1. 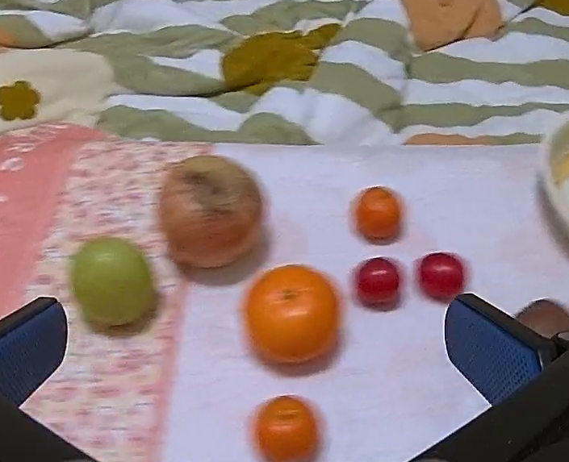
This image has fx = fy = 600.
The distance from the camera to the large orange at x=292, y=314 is 33.1 cm.
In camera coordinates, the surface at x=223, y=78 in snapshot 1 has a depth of 84.7 cm.
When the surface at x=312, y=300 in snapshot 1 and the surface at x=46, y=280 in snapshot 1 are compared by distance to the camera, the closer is the surface at x=312, y=300 in snapshot 1.
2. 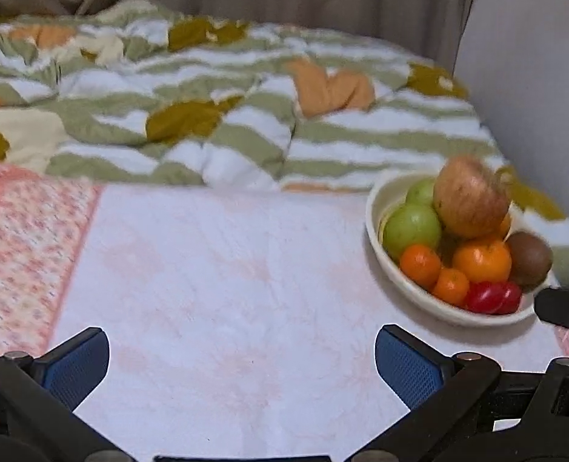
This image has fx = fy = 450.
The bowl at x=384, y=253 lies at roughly 37.8 cm from the camera.
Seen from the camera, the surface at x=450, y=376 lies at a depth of 10.2 cm.
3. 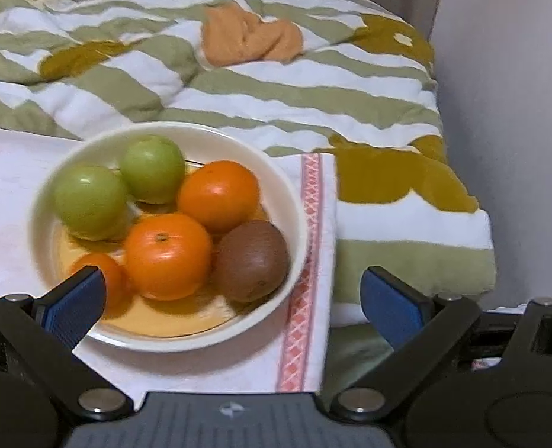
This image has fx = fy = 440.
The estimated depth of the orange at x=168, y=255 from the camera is 26.2 cm.
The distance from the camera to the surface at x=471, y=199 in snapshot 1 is 45.0 cm.
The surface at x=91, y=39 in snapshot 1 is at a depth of 95.1 cm.
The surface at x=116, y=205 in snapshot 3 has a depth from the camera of 28.7 cm.
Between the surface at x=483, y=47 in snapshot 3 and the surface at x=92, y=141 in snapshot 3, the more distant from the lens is the surface at x=483, y=47 in snapshot 3.
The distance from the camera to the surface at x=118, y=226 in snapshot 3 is 29.8 cm.
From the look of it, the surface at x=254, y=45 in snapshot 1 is 88.5 cm from the camera.
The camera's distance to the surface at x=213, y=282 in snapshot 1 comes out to 39.3 cm.
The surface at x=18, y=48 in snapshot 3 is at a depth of 73.8 cm.
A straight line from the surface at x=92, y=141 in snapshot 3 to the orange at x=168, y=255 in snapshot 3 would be 13.6 cm long.
